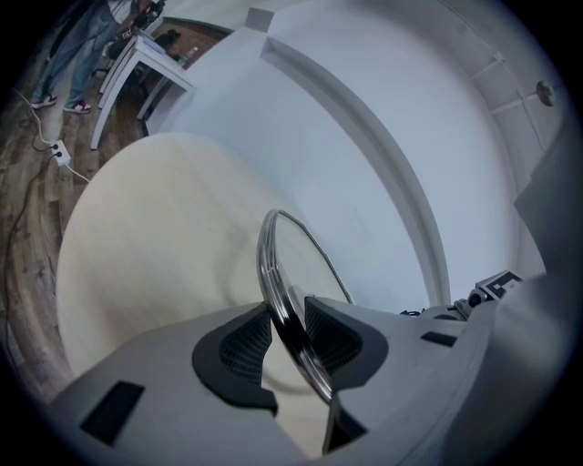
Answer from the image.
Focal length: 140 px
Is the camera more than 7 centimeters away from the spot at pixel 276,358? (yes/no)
yes
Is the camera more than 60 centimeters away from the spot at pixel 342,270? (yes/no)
yes
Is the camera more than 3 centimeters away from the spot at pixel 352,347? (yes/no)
yes
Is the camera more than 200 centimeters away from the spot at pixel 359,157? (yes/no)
no
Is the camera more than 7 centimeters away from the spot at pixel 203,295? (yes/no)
yes
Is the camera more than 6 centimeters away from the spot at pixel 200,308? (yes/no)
yes
